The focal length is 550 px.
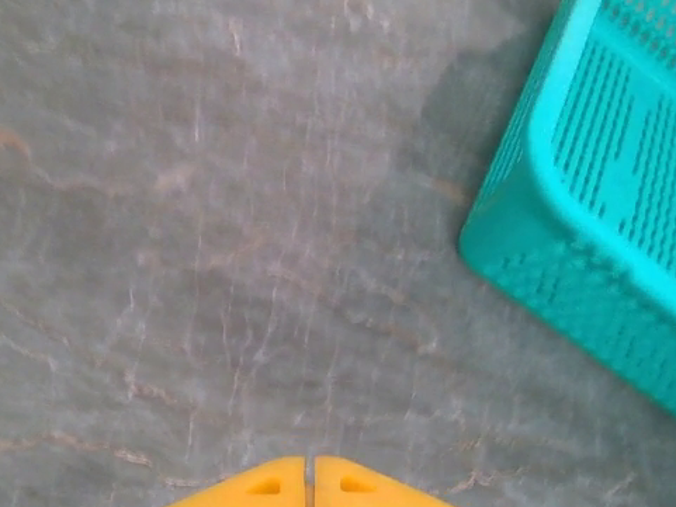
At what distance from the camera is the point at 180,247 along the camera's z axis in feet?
0.837

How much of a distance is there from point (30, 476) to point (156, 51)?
214 mm

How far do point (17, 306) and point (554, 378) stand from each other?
279 mm

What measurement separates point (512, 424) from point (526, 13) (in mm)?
319

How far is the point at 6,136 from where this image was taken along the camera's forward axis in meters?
0.240

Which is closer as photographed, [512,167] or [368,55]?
[512,167]

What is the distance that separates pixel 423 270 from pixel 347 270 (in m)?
0.047

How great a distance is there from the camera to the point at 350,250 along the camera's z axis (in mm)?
294

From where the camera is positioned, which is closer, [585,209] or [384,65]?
[585,209]

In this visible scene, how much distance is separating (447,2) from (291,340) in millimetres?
285

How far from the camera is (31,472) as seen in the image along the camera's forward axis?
196 mm

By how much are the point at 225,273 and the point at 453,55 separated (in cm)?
23.5

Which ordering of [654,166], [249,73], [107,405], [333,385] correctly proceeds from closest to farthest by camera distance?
[107,405], [333,385], [249,73], [654,166]

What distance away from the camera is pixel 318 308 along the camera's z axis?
27.3cm

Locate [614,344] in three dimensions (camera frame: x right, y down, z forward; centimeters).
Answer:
(14.7, 4.9, 30.0)

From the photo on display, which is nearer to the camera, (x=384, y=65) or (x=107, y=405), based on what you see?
(x=107, y=405)

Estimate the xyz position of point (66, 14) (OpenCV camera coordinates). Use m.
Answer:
(-0.138, -0.121, 0.277)

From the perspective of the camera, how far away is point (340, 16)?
359mm

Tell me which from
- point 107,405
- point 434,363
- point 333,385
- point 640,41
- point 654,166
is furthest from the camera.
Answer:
point 640,41

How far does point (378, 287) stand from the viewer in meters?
0.293

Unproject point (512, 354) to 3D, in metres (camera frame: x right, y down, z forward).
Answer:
(0.097, 0.057, 0.313)

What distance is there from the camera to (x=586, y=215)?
0.708ft

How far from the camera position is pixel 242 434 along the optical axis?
0.234 metres
